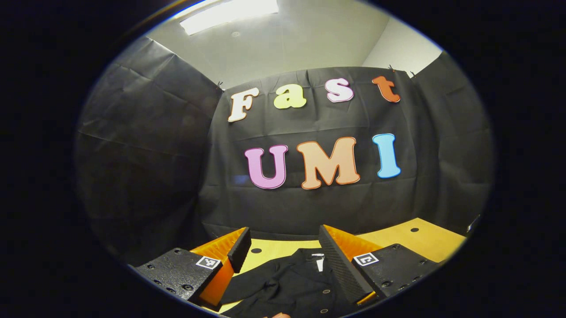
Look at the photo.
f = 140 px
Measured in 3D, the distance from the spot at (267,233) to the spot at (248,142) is 64.6 cm.
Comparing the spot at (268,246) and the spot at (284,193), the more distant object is the spot at (284,193).
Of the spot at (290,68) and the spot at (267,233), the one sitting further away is the spot at (290,68).
